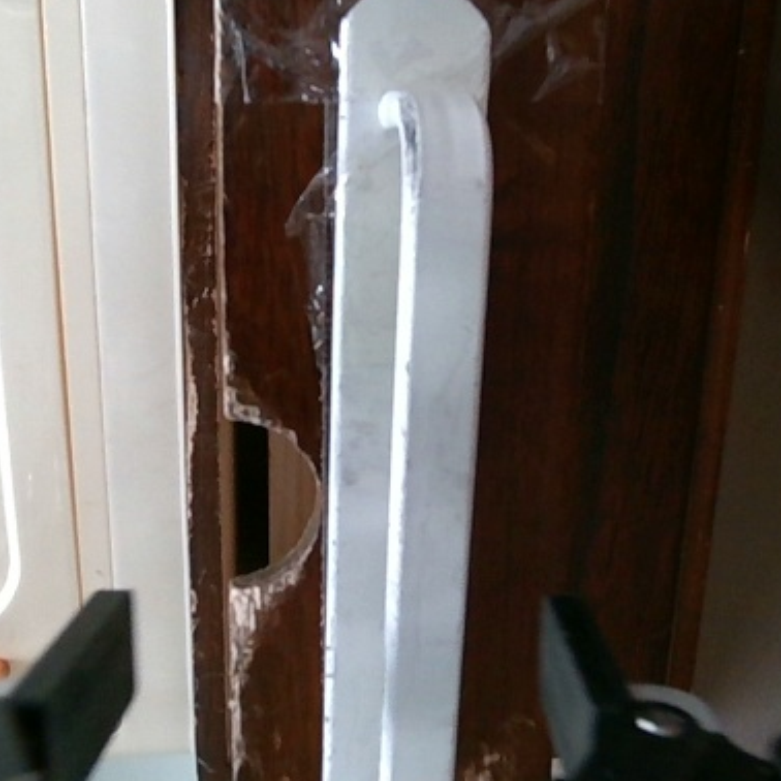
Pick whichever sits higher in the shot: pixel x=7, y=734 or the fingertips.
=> The fingertips.
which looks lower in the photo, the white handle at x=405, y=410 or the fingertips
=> The fingertips.
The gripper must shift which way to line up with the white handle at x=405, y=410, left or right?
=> Right.
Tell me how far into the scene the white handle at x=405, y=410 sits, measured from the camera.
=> Around 14.2 cm.
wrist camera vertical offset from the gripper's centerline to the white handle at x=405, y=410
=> Up 3.9 cm.
